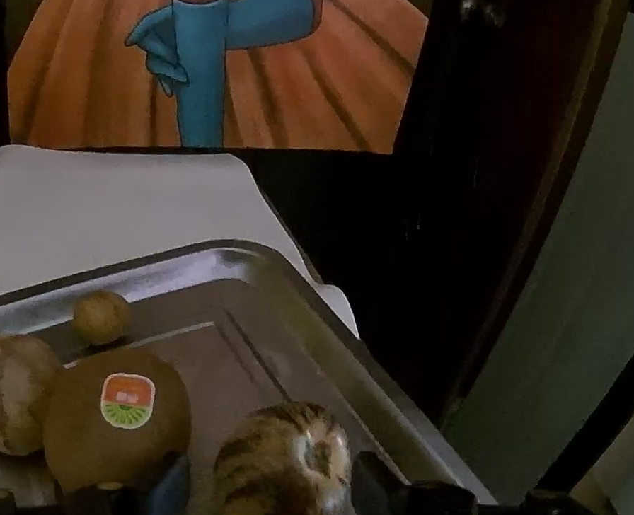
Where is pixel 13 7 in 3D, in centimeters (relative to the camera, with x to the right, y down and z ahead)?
(-36.3, -33.0, 52.4)

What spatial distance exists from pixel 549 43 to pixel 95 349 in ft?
2.400

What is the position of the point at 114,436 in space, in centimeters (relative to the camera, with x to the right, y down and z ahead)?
(-6.6, 5.7, 15.5)

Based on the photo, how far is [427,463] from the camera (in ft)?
0.682

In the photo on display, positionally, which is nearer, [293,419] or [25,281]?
[293,419]

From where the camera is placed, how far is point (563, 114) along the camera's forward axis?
0.681m

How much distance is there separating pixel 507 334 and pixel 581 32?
1.619 feet

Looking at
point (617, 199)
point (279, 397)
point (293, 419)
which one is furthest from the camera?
point (617, 199)

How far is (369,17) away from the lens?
719mm

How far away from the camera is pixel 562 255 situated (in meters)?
0.716

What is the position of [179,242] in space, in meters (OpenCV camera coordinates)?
(-0.093, -0.011, 0.349)

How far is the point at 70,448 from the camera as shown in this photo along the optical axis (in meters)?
0.154

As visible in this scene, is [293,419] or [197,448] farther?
[197,448]

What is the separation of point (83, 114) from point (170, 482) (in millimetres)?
645

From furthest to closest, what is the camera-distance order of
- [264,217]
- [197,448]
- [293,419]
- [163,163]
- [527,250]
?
[527,250] > [163,163] > [264,217] > [197,448] > [293,419]

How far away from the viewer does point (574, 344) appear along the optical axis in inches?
27.37

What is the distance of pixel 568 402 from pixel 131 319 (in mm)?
670

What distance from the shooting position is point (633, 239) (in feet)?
1.967

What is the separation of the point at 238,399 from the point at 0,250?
0.197 m

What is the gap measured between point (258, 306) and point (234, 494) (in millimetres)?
136

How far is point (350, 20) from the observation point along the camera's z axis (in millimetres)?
712

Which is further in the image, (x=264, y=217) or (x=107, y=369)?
(x=264, y=217)

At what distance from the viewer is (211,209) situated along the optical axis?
0.397 metres
